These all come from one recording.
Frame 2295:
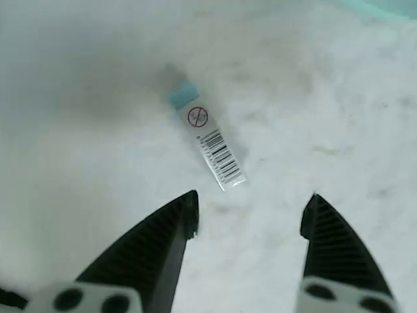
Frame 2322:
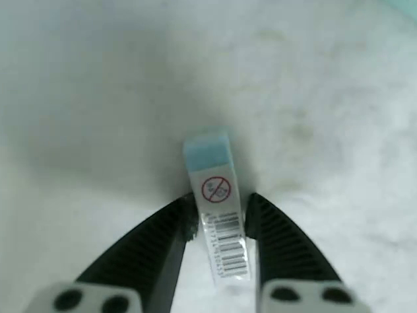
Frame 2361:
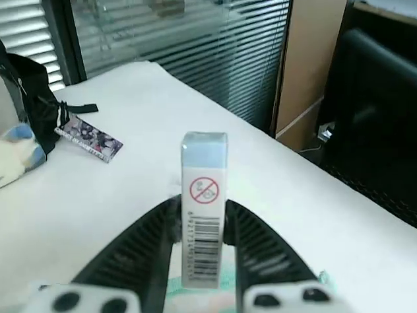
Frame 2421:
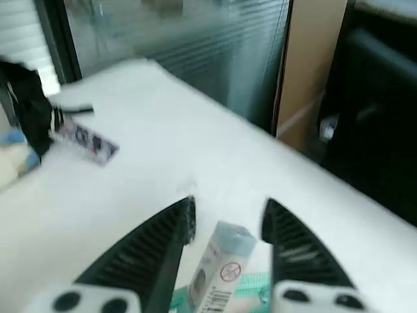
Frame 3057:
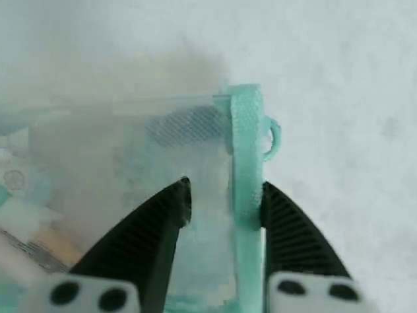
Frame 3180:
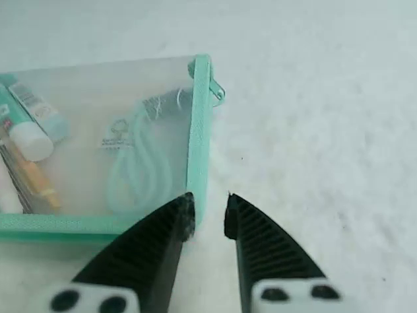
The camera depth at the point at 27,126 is 20 cm.
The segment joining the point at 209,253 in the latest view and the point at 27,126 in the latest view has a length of 15 cm.
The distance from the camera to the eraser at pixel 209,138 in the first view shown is 17 cm.
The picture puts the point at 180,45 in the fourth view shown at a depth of 81 cm.
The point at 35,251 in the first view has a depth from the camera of 18 cm.
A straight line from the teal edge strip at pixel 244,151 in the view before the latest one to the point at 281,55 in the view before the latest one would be 6 cm long.
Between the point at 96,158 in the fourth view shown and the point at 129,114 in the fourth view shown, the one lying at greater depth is the point at 129,114 in the fourth view shown.
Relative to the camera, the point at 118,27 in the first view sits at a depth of 16 cm.
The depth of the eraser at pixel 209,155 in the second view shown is 13 cm.
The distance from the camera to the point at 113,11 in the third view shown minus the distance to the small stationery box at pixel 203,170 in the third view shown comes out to 52 cm.
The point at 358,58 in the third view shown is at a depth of 47 cm.
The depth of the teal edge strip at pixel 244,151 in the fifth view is 12 cm.
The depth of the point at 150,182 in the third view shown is 47 cm.
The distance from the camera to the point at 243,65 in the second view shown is 12 cm.
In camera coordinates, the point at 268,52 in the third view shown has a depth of 110 cm.
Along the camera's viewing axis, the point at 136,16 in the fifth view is 15 cm out.
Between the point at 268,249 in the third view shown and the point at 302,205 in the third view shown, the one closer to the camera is the point at 268,249 in the third view shown.
